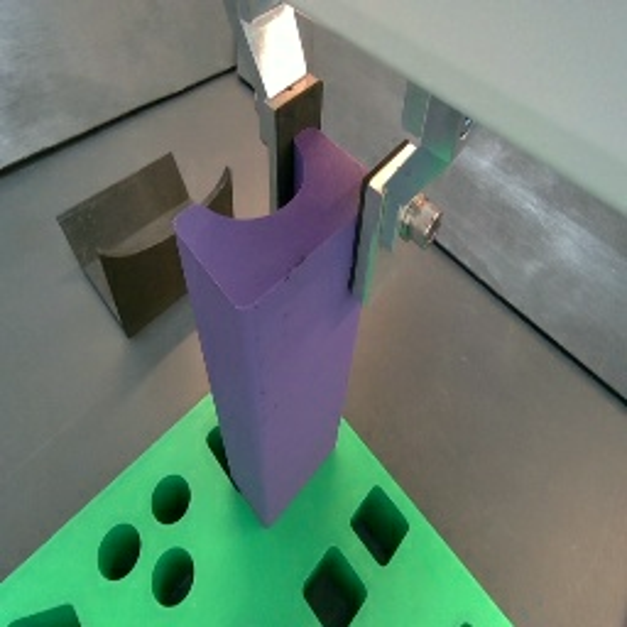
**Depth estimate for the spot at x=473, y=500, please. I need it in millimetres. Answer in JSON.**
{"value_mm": 285}

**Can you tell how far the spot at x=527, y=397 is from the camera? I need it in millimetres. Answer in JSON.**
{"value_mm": 333}

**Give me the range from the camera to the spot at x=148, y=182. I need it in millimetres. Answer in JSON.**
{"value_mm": 380}

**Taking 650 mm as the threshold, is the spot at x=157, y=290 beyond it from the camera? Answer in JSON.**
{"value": false}

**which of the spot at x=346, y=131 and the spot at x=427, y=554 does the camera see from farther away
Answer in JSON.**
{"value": "spot at x=346, y=131"}

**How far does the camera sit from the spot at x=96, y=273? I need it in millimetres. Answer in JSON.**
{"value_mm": 351}

